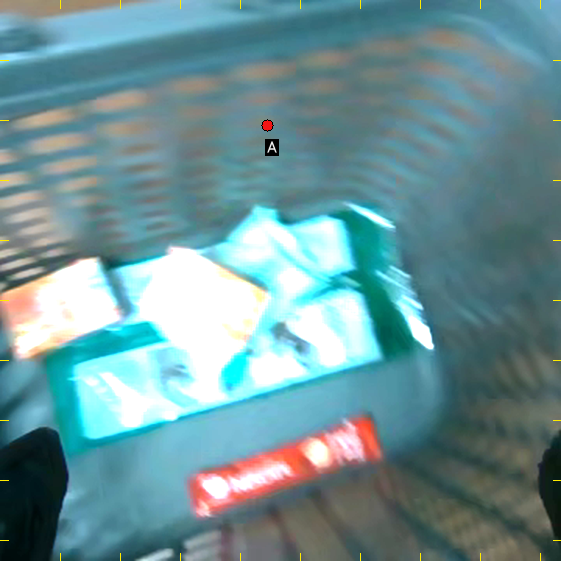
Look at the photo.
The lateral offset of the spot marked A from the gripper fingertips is 0.020 m left.
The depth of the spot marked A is 0.309 m.
